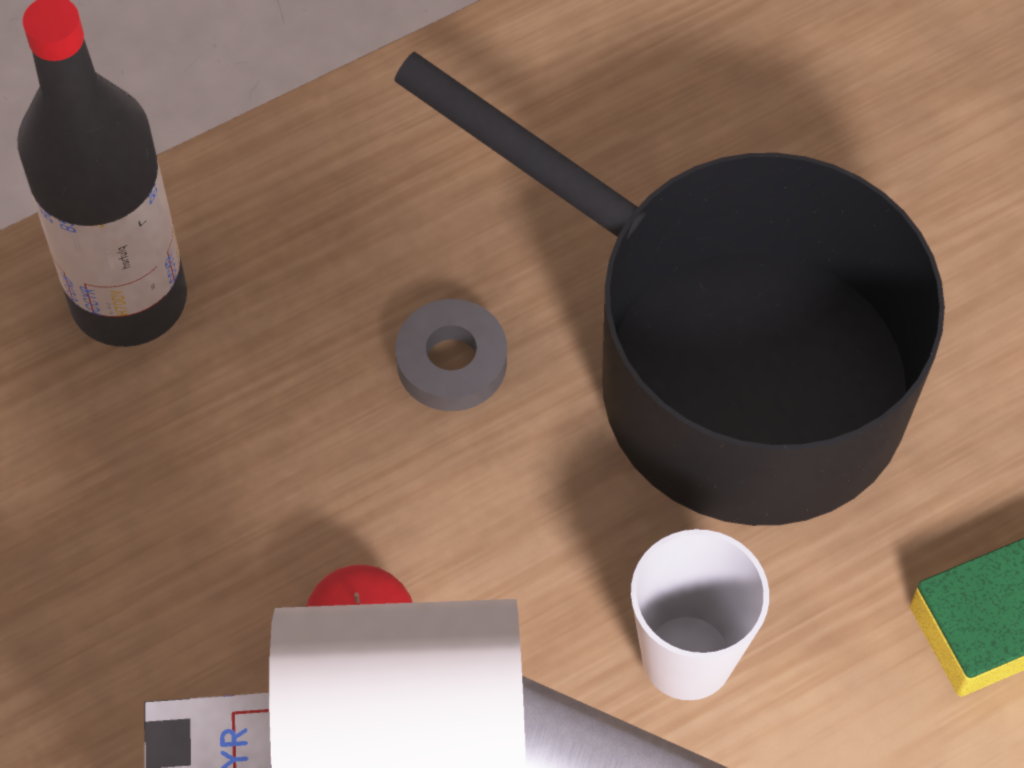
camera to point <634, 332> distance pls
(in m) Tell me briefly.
Roughly 1.54 meters from the viewpoint.

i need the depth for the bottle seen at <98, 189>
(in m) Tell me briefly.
Somewhere near 1.37 meters.

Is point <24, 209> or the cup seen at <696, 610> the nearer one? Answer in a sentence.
The cup seen at <696, 610> is closer to the camera.

